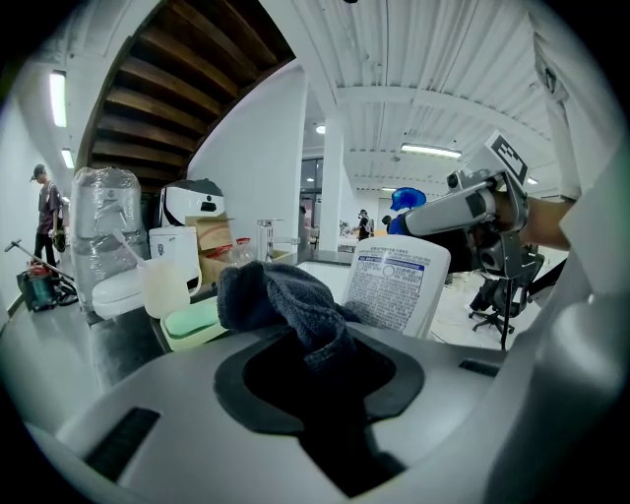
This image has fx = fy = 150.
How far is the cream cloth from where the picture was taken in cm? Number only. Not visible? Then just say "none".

none

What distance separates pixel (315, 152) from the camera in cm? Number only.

495.4

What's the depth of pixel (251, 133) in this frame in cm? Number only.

116.8

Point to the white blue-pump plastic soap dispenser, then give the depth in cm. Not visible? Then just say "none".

(398, 290), 10.5 centimetres

